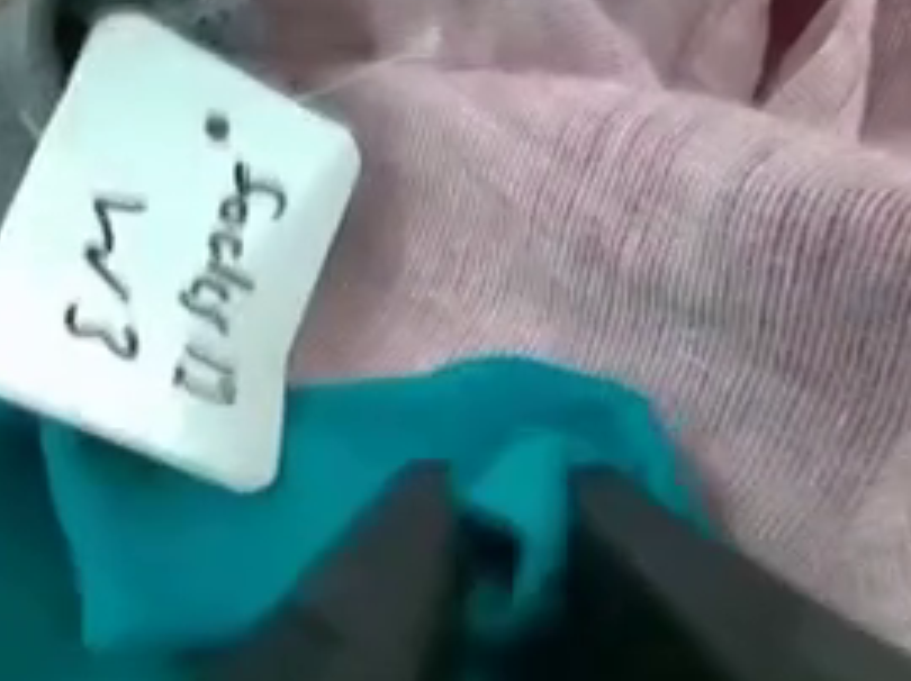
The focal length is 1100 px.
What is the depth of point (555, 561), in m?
0.10
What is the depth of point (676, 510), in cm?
9.9
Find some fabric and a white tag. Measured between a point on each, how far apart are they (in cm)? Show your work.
Fabric: pixel (511, 588), depth: about 9.5 cm
White tag: pixel (153, 241), depth: about 11.3 cm
Gap across the image: about 4.7 cm
Depth gap = 11.3 - 9.5 = 1.8 cm
Total distance = sqrt(gap across the image^2 + depth gap^2) = sqrt(4.7^2 + 1.8^2) = 5.0 cm
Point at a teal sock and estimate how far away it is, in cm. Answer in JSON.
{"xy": [490, 480], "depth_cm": 10.3}
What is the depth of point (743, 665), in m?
0.07
